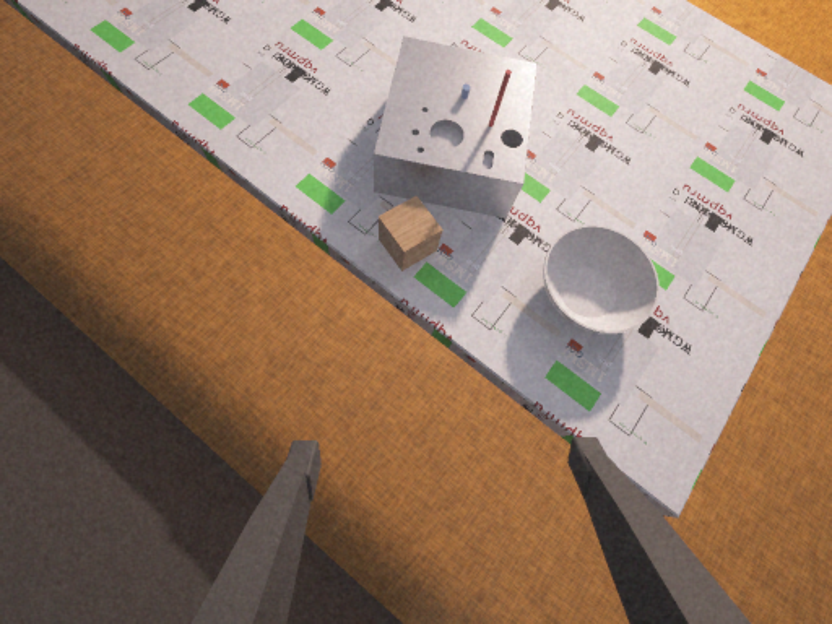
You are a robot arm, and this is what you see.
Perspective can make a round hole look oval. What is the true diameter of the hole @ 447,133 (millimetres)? 34
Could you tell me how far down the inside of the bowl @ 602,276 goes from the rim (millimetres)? 32
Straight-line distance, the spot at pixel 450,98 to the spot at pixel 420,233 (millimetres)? 152
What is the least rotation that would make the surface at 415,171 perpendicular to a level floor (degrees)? 1
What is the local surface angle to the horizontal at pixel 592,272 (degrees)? 2
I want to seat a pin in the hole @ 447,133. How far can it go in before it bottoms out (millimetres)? 8
